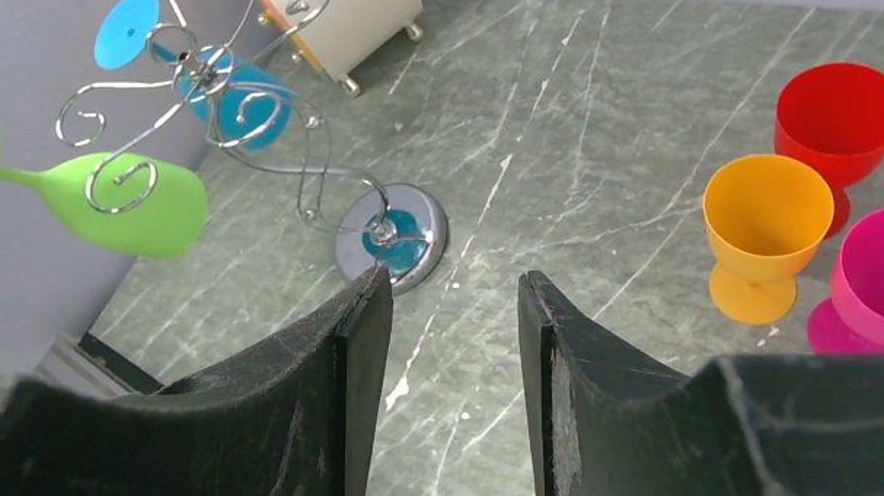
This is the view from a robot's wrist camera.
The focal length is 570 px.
Operator: If the wrist camera were remounted upside down, on which side of the magenta cup at pixel column 859, row 325 would the gripper show up in its photos, right or left?
Robot: right
Operator: Scanning the camera image from right to left, does the magenta cup at pixel column 859, row 325 show up later than the gripper?
Robot: no
